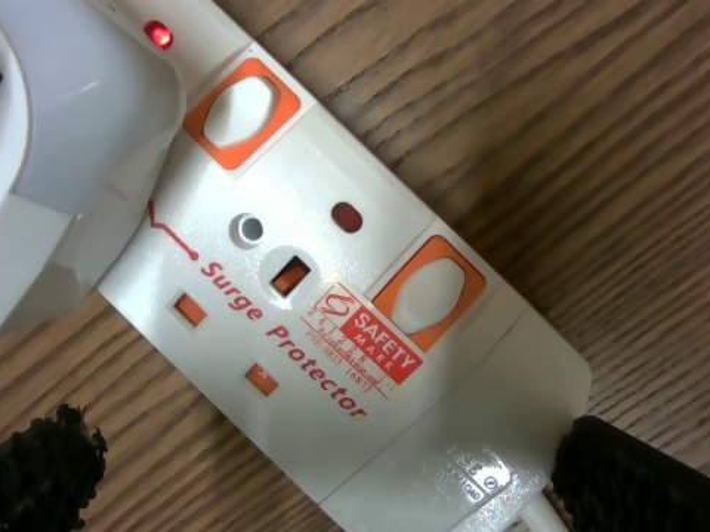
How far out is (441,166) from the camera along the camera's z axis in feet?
0.388

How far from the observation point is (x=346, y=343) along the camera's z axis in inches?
3.96

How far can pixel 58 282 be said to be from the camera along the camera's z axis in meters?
0.089

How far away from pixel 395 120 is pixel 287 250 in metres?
0.044

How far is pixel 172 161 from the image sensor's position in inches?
3.89

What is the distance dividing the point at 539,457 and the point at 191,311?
3.15 inches

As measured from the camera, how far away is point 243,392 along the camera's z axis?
0.348 feet

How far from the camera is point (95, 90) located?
0.232 ft

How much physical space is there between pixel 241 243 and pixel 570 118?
3.18 inches

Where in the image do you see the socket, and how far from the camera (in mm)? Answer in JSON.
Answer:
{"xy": [460, 399], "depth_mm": 100}

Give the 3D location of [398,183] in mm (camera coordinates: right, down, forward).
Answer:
(9, -17, 101)

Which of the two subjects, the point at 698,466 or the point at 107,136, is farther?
the point at 698,466

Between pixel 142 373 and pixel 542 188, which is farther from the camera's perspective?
pixel 142 373

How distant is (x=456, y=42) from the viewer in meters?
0.114

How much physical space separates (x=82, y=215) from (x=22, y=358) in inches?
3.62

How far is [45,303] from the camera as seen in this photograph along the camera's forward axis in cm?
9.0

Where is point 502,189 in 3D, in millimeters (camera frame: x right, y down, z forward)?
(35, -18, 117)

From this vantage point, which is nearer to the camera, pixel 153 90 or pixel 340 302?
pixel 153 90
